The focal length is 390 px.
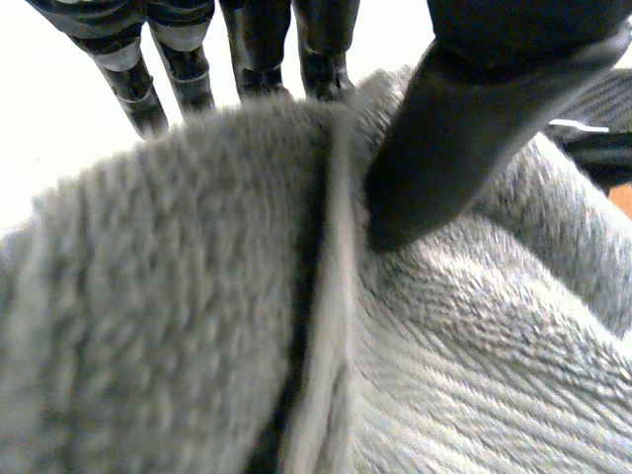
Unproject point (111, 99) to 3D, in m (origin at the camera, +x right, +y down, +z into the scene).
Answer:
(-0.302, -0.207, 0.565)

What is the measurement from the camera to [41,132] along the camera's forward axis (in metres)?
0.541

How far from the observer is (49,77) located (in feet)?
1.726

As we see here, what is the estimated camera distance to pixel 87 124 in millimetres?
562

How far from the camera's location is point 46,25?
51.0cm

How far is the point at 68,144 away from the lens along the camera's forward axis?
55.9 centimetres

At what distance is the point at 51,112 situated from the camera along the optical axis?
0.539 metres

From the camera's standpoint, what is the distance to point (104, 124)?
0.571 meters

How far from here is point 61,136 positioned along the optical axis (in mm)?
553

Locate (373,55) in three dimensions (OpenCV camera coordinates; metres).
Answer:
(0.106, -0.346, 0.723)

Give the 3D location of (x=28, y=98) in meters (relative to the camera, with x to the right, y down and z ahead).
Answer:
(-0.393, -0.194, 0.523)

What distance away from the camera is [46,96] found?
531mm
